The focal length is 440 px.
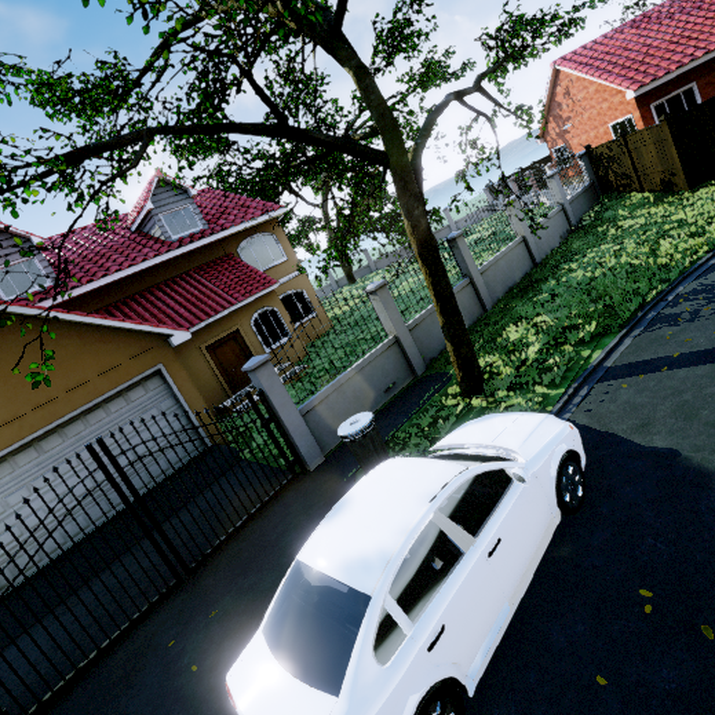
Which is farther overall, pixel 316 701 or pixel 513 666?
pixel 513 666

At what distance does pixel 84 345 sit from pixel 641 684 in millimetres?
11434

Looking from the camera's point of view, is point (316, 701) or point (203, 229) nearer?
point (316, 701)

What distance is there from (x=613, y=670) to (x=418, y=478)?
204 centimetres

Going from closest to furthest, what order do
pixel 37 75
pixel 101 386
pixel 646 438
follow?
pixel 646 438 < pixel 37 75 < pixel 101 386

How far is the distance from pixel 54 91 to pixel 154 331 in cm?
906

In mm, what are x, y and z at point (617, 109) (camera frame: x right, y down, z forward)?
(12114, -11569, 19588)

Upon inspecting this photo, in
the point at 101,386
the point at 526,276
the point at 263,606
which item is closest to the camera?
the point at 263,606

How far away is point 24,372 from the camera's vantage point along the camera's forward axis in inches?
385

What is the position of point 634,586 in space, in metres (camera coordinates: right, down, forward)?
(2.45, 2.01, 4.03)

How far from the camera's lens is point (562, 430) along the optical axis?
517 centimetres

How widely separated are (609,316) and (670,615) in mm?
6538

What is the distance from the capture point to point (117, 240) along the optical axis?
18.3 meters

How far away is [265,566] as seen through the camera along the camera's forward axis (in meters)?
6.81

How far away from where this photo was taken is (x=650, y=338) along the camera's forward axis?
7572 millimetres

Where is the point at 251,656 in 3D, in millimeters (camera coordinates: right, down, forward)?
(-921, 2582, 4046)

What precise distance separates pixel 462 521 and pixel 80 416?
918 centimetres

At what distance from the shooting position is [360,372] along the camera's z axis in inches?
399

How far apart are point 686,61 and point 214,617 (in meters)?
24.7

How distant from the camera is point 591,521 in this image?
4852 mm

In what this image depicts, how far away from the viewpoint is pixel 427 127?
868 cm

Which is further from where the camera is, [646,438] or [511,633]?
[646,438]

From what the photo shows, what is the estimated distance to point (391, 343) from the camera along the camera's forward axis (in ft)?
35.4
